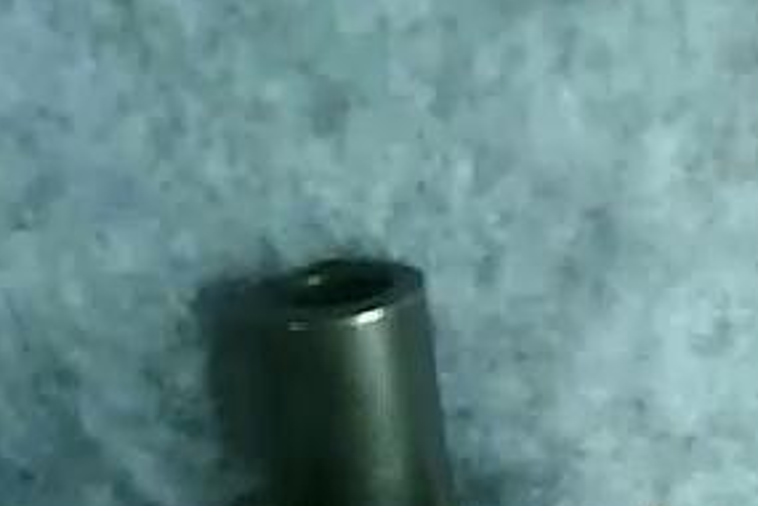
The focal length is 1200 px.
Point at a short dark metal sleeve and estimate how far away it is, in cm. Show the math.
Location: (363, 456)
Edges: (277, 453), (443, 431)
Apparent size = √((443 − 277)² + (453 − 431)²) = 167 px
Actual size ≈ 1.6 cm
Depth = focal length × actual size / apparent size = 1200 × 1.6 / 167 = 11.5 cm
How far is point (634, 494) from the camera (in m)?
0.14
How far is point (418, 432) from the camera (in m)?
0.12
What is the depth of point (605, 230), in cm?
12.6
